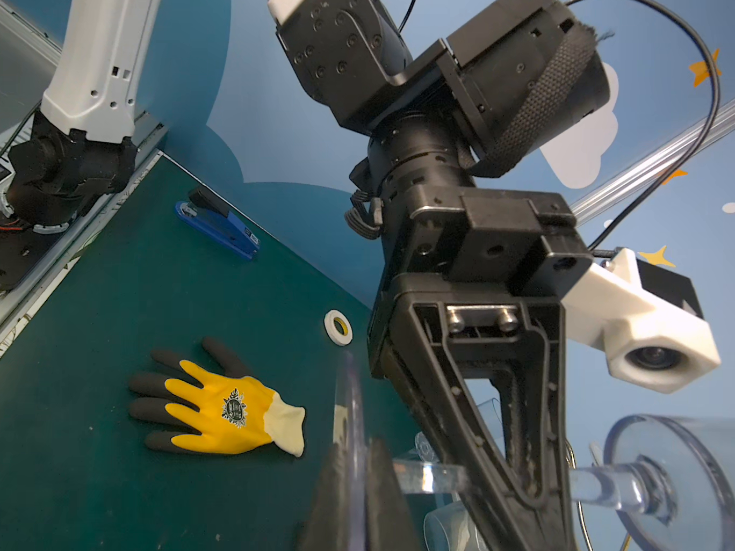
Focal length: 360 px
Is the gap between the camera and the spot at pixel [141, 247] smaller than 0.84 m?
yes
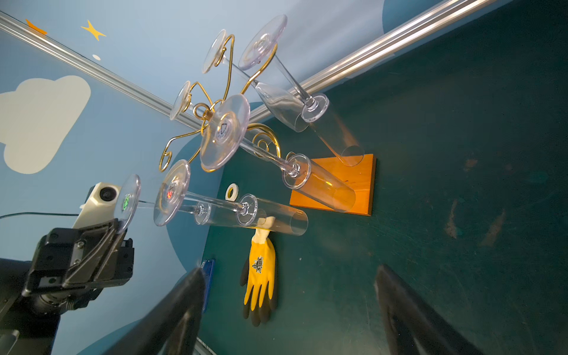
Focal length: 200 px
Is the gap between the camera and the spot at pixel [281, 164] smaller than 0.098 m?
no
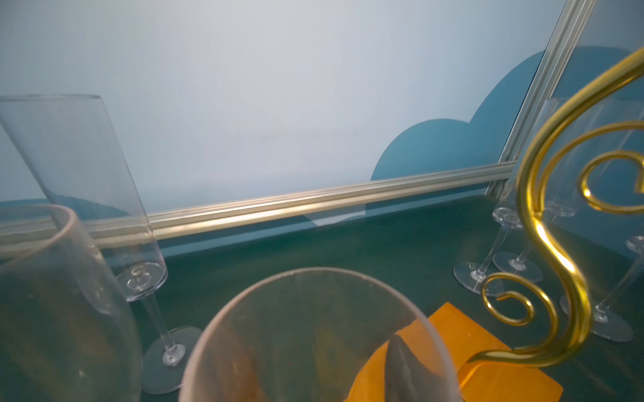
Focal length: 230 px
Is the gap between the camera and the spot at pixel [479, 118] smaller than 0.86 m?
yes
